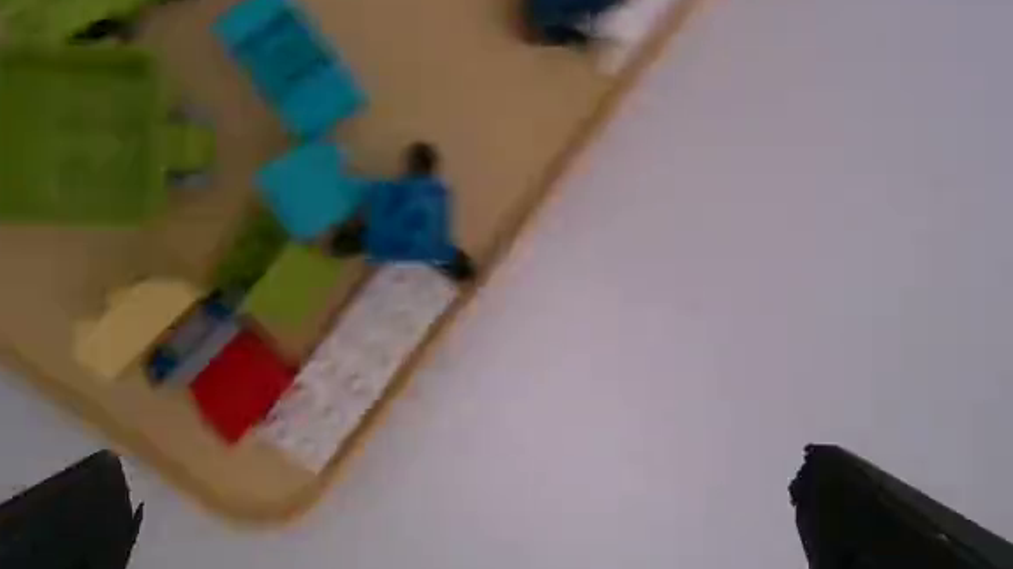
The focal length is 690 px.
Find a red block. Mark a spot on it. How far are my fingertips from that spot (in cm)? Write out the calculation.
Where the fingertips would meet: at (467, 487), depth ≈ 9.5 cm
Red block: at (242, 383), depth ≈ 26.9 cm
Ahead = object depth − fingertip depth = 26.9 − 9.5 = 17.4 cm
Right of the fingertips ≈ -8.8 cm
Down from the fingertips ≈ 2.3 cm
Total distance = √(ahead² + right² + down²) = √(17.4² + (-8.8)² + 2.3²) = 19.6 cm
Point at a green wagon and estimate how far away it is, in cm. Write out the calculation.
Position in the image: (67, 145)
Opposite edges: (88, 44), (88, 226)
Span in the image = 226 − 44 = 182 px
Physical span ≈ 6.5 cm
Distance = focal length × physical span / span in the image = 690 × 6.5 / 182 = 24.6 cm
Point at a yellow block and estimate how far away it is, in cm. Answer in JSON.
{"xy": [138, 323], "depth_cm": 25.7}
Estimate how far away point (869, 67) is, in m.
0.32
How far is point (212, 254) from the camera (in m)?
0.29
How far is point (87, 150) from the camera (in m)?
0.25
